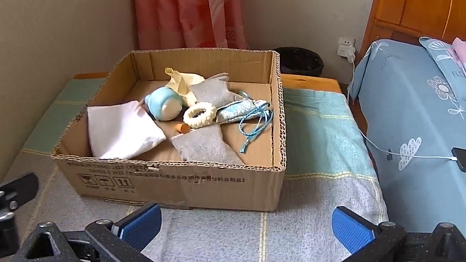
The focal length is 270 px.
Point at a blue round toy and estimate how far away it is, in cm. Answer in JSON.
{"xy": [164, 104], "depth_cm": 34.1}
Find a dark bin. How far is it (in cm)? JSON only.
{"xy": [301, 61], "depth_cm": 123.5}
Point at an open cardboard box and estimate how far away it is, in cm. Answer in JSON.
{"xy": [171, 182], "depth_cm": 25.5}
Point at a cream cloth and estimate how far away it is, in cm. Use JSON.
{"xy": [182, 82], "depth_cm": 41.5}
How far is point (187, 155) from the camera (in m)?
0.308
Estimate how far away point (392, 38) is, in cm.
97.5
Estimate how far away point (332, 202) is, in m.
0.303
